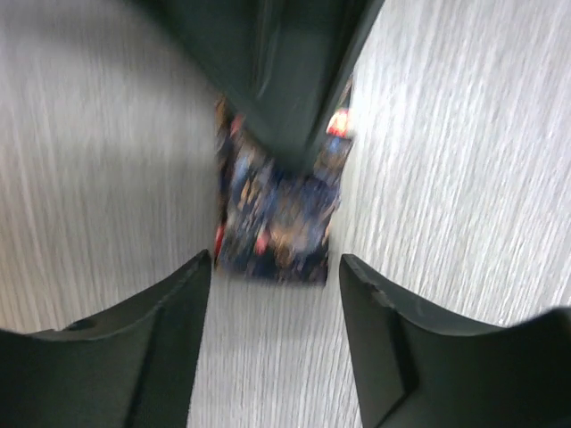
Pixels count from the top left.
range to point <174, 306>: 10 centimetres
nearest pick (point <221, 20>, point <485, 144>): Point <221, 20>
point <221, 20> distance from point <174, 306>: 7 centimetres
